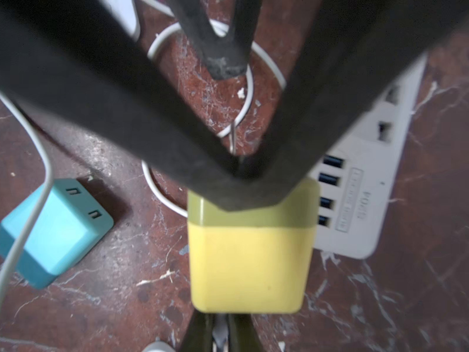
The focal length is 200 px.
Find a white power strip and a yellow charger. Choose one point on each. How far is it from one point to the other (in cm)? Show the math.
White power strip: pixel (355, 170), depth: about 10.9 cm
Yellow charger: pixel (250, 248), depth: about 6.0 cm
Difference in the image plane: about 7.0 cm
Depth difference = 10.9 - 6.0 = 4.9 cm
Straight-line distance = sqrt(difference in the image plane^2 + depth difference^2) = sqrt(7.0^2 + 4.9^2) = 8.5 cm
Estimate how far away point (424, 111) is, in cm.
14.1
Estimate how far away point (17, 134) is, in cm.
12.8
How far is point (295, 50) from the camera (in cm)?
13.4
